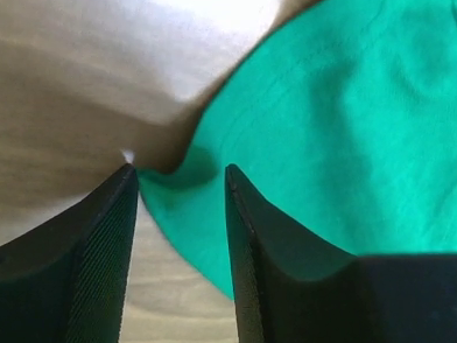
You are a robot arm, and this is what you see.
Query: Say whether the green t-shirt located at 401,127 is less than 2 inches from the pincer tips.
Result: No
